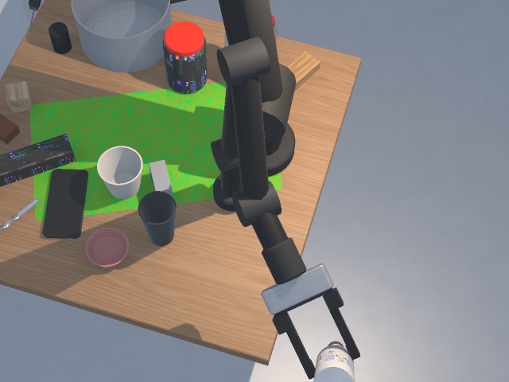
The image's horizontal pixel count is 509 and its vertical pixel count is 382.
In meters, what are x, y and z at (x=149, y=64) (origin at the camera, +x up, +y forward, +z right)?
(0.266, 1.820, -0.221)

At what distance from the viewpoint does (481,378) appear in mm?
2136

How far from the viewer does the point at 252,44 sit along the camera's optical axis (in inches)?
48.63

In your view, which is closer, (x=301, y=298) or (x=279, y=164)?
(x=301, y=298)

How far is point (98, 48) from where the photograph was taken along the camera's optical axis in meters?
1.763

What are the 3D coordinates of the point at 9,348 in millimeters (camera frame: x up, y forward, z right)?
(-387, 2145, -603)

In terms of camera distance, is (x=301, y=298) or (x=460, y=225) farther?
(x=460, y=225)

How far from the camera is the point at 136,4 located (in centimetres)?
190.5

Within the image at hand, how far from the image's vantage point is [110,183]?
1601 mm

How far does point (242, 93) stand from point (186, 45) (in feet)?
1.524

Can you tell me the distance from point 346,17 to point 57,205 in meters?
1.343

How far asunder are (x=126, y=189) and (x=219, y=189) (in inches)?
6.93

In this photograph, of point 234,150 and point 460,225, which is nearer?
point 234,150

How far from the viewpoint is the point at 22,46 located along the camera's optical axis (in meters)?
1.847

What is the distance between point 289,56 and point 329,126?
0.193 m

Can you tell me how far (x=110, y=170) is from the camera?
65.79 inches

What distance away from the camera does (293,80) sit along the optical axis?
1.594 metres
